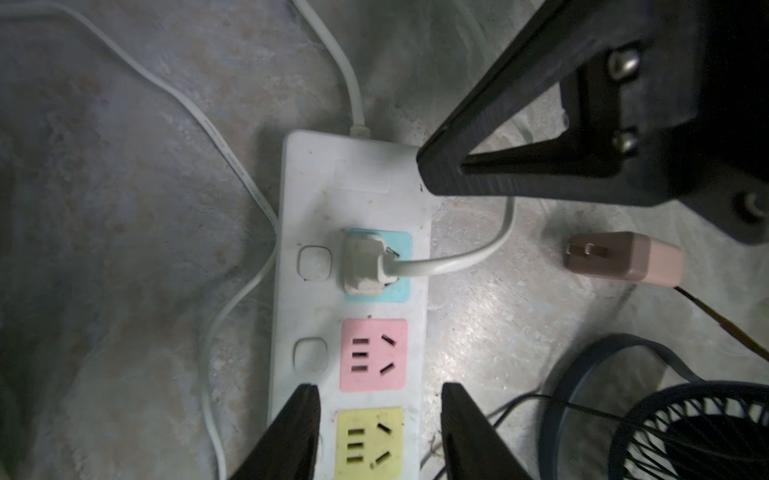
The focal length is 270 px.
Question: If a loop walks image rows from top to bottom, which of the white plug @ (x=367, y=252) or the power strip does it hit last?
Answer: the power strip

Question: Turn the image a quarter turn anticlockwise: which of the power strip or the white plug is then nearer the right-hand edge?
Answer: the power strip

